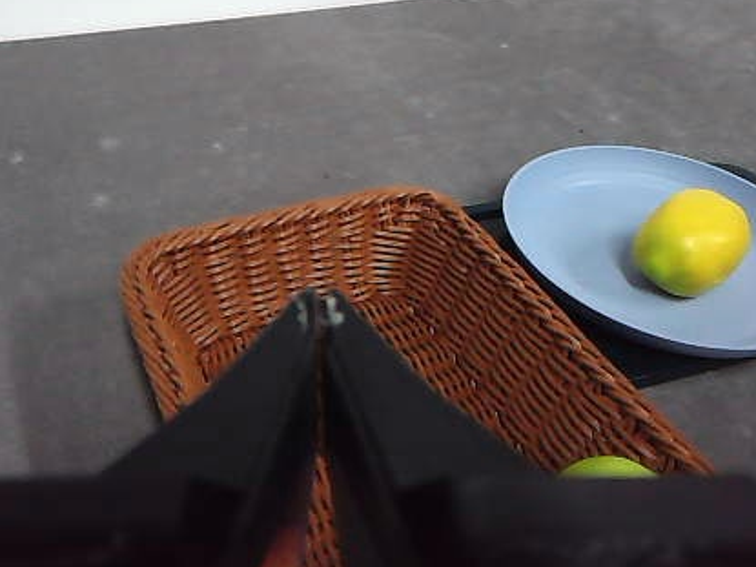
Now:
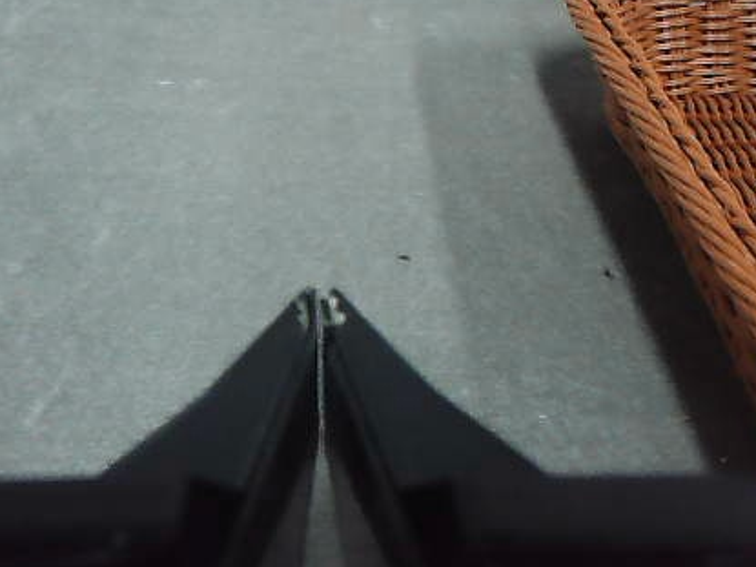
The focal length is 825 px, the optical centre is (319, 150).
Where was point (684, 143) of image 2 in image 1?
hidden
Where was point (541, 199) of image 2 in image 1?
hidden
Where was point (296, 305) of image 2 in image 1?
on the gripper
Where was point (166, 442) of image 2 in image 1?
on the gripper
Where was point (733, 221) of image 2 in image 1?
hidden
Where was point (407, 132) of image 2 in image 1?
[3, 432]
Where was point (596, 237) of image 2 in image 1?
hidden
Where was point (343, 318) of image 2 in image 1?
on the gripper
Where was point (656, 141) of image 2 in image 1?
hidden
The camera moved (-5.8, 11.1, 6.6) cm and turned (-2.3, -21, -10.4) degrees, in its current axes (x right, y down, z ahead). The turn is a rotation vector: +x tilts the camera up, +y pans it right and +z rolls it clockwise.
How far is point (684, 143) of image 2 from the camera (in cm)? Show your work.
Match in image 1: hidden, so can't triangulate
Depth ≈ 25.4 cm
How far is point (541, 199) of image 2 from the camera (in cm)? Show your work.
Match in image 1: hidden, so can't triangulate
Depth ≈ 33.1 cm
